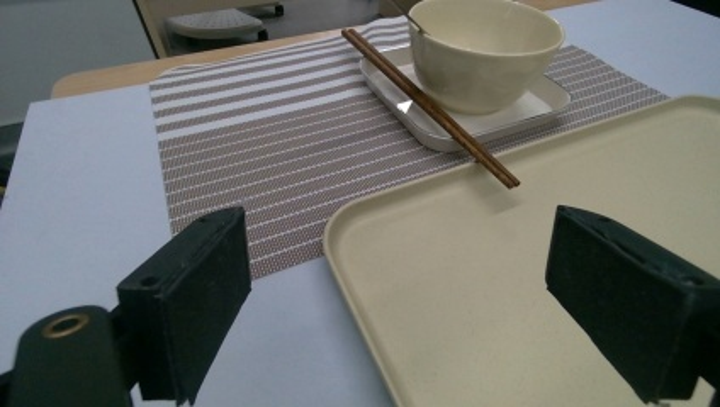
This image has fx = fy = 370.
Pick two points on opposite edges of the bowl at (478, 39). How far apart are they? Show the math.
True size ≈ 9.9 cm
Edge pixels: (413, 57), (551, 57)
Apparent size = 551 - 413 = 138 px
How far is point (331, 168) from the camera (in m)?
0.268
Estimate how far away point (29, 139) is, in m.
0.285
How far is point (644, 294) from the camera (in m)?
0.067
